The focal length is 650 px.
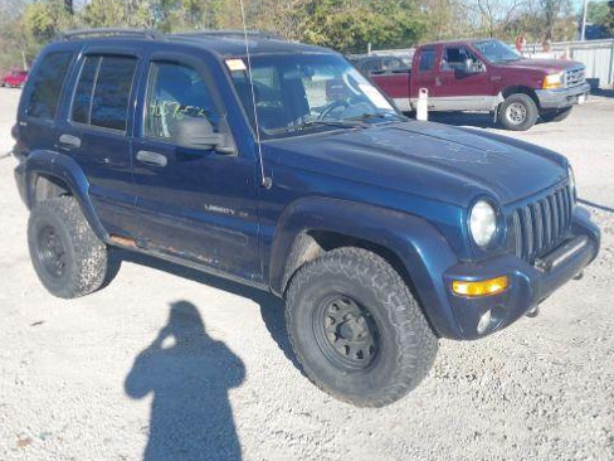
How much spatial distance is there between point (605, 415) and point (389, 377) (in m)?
1.19

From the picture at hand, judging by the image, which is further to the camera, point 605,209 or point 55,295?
point 605,209

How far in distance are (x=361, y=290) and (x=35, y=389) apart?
2.14 meters

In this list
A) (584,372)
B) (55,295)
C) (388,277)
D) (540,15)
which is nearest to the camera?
(388,277)

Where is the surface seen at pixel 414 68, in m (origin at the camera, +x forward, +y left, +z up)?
(14.97, -2.46, 3.71)

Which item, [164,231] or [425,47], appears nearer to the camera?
[164,231]

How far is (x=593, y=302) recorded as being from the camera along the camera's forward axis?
4.94m

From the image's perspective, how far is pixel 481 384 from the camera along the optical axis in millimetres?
3897

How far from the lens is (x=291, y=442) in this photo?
134 inches

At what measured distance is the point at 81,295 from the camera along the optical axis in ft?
17.4

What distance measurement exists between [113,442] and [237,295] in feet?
6.60

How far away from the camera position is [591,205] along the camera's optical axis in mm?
7467

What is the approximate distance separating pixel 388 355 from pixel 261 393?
88cm

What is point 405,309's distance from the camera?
3342 millimetres

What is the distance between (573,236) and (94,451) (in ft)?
10.0

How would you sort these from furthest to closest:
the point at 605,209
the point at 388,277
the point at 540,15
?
1. the point at 540,15
2. the point at 605,209
3. the point at 388,277

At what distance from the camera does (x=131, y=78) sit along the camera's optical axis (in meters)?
4.51

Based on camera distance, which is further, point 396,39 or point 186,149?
point 396,39

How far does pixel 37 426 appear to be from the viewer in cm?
358

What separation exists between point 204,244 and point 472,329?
183cm

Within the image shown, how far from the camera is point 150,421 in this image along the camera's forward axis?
3.60 metres

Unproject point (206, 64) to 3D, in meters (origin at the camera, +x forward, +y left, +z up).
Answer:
(4.12, 0.64, 1.06)

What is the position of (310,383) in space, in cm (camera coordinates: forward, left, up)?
(397, -2, -93)
